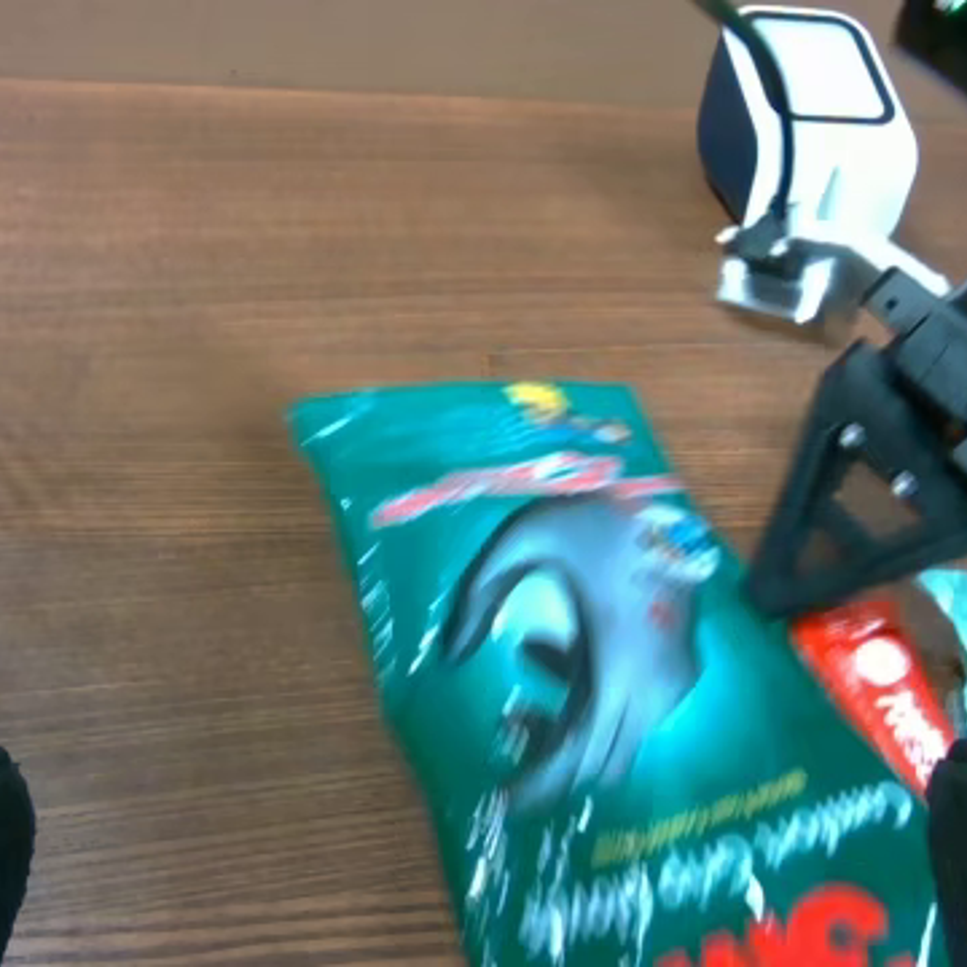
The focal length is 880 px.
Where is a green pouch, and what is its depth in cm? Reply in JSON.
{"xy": [680, 823], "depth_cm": 22.1}
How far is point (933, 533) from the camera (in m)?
0.239
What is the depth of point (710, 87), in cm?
49.3
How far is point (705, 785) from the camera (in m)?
0.228
